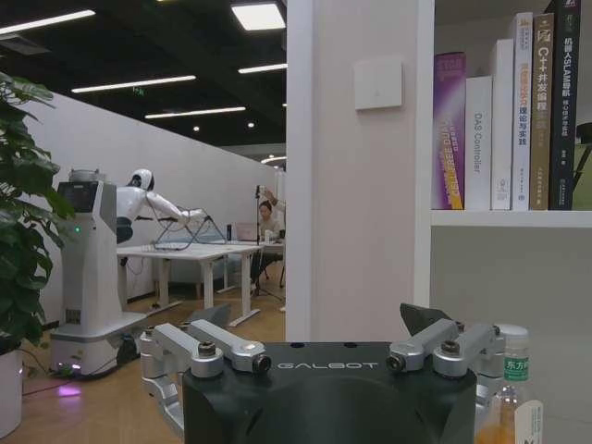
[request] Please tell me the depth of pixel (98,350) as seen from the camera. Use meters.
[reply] 2.286 m
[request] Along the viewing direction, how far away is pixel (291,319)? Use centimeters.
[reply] 72.7 cm
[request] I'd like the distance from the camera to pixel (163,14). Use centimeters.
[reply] 462.5 cm
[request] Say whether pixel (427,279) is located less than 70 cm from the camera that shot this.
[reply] Yep
